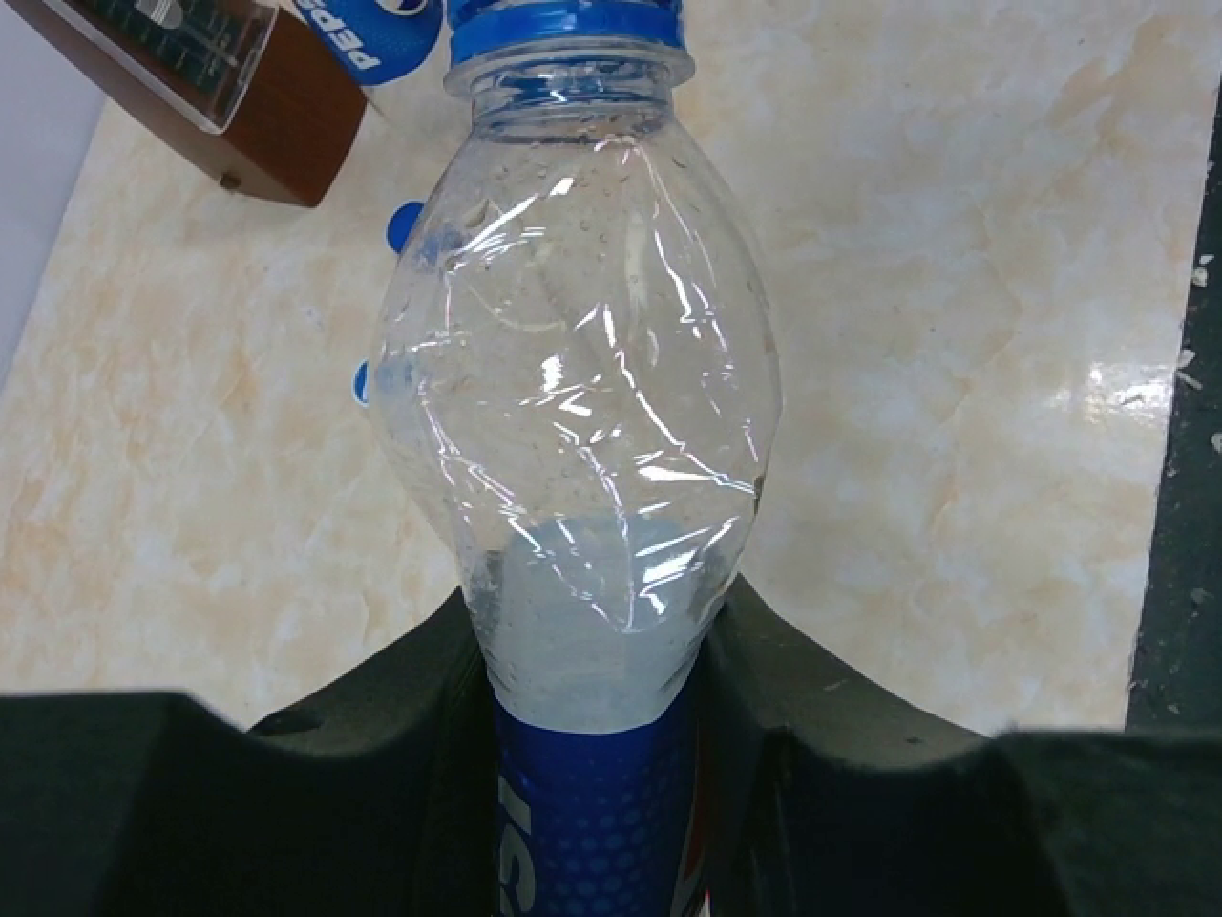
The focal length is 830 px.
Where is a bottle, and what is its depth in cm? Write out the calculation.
Pixel: (577, 405)
Edges: (390, 458), (766, 458)
Size in pixels = 766 - 390 = 376 px
Real size ≈ 4.4 cm
Depth = focal length * real size / size in pixels = 830 * 4.4 / 376 = 9.7 cm
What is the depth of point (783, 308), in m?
0.34
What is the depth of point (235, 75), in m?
0.43
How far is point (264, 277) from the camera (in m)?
0.49
